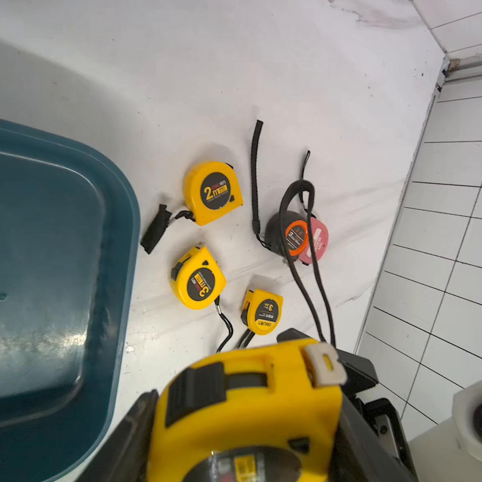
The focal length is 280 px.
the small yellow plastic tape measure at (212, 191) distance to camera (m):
0.28
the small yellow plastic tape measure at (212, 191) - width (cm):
6
